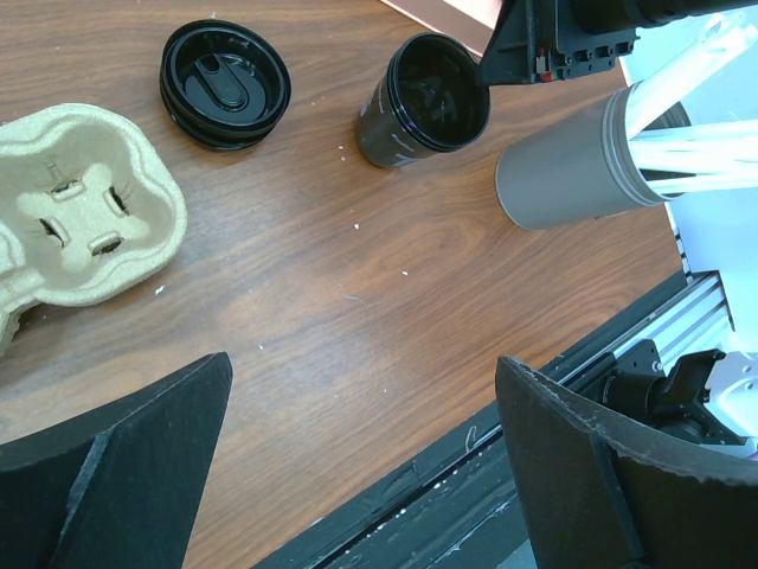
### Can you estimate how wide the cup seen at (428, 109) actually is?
85 mm

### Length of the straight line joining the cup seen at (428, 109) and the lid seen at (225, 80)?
169 mm

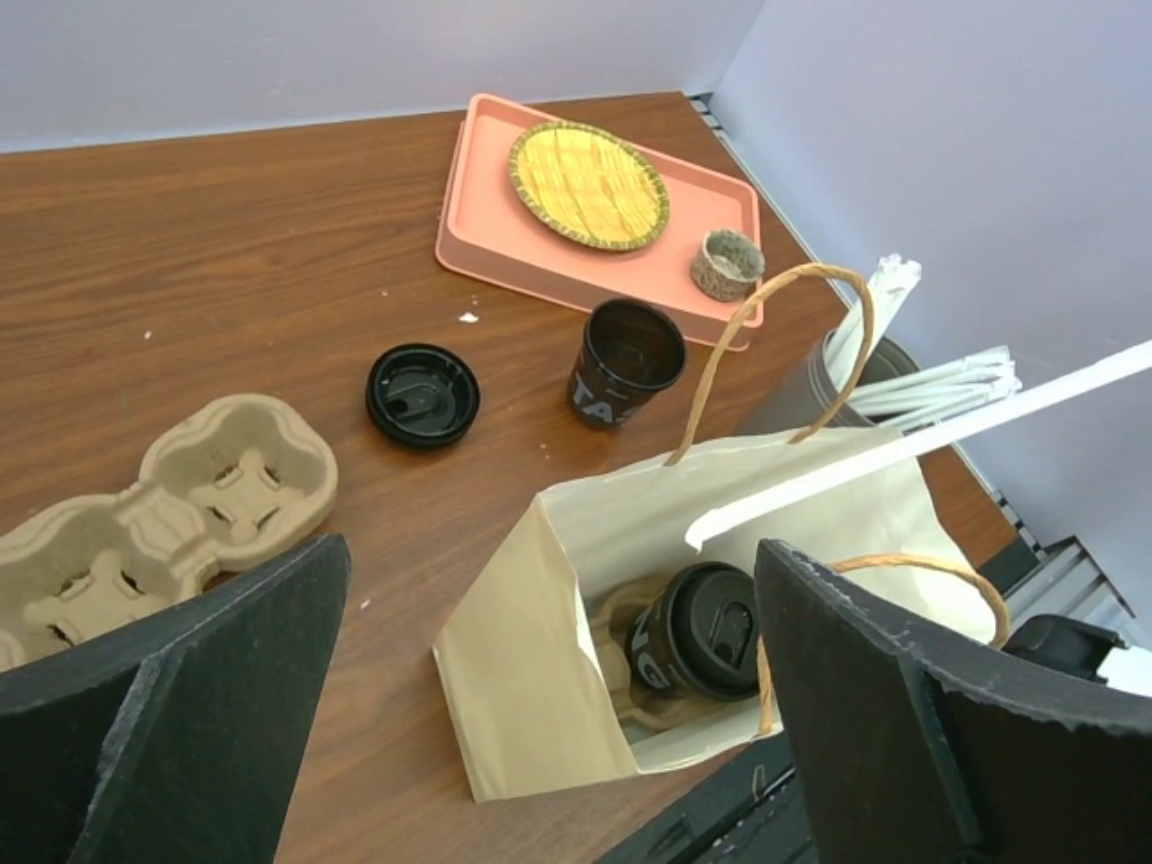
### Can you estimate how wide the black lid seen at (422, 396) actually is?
89 mm

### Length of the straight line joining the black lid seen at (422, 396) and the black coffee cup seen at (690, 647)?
294 mm

